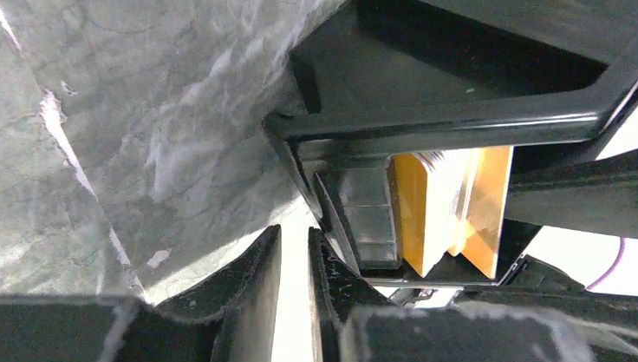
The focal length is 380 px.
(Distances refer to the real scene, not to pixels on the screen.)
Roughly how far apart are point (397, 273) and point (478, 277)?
0.034m

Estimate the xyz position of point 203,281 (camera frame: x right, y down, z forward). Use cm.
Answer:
(-2.8, 2.4, 8.9)

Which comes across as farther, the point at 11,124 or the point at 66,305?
the point at 11,124

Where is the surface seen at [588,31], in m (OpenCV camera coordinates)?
(0.056, -0.031, 0.080)

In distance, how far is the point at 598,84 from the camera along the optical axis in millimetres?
71

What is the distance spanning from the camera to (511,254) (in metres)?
0.165

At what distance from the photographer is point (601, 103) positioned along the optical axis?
2.68 inches

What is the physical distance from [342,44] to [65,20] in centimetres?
6.7

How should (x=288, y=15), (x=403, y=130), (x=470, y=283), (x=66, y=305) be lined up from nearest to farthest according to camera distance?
1. (x=66, y=305)
2. (x=403, y=130)
3. (x=288, y=15)
4. (x=470, y=283)

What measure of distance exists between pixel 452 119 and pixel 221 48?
5.9cm

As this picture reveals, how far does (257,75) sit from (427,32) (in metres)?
0.048

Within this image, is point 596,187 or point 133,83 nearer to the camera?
point 133,83

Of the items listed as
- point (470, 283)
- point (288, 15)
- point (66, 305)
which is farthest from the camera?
point (470, 283)

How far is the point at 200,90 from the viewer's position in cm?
9.8

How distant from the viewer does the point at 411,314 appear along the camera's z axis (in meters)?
0.033

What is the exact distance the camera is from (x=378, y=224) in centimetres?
12.5

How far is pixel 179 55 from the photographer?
0.089 meters

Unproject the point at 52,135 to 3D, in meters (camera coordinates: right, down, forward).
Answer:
(-0.057, -0.010, 0.078)

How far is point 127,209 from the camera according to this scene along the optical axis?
101 mm

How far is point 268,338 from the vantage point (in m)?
0.113

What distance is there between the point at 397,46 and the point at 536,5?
33mm

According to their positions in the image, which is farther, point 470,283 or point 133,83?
point 470,283

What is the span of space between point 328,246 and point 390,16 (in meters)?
0.071
